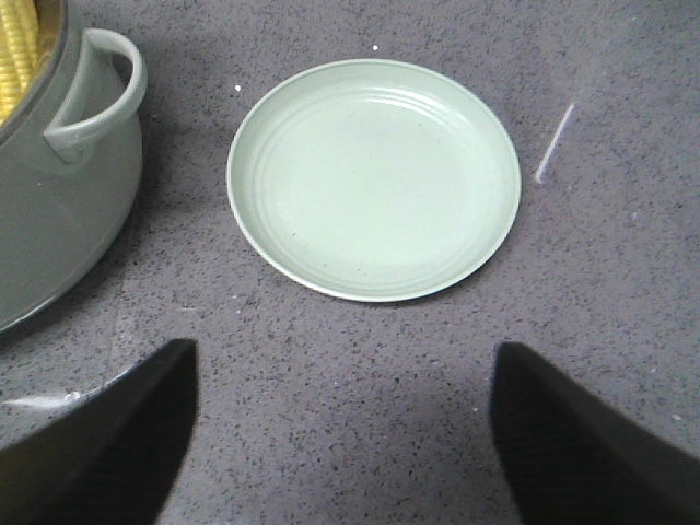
Query: i need the depth for the pot at x=56, y=207
[m] Tell me briefly.
Result: About 0.289 m from the camera.
Query: I'd like the distance from the camera to the green plate at x=372, y=179. [m] Tell me briefly.
Result: 0.393 m or so.
Query: what's the real distance the pot at x=56, y=207 to the spot at x=324, y=413
[m] Answer in a sentence.
Result: I'd say 0.188 m.
Query: How much distance separates the camera from the spot at x=576, y=39 (m)? Tell me briefly.
Result: About 0.478 m.
Query: For the spot at x=524, y=266 and the spot at x=47, y=244, which is farther from the camera? Answer in a sentence.
Result: My answer is the spot at x=524, y=266.
Query: Which is closer: the spot at x=10, y=30, the spot at x=445, y=279? Answer in a sentence.
Result: The spot at x=10, y=30 is nearer the lens.
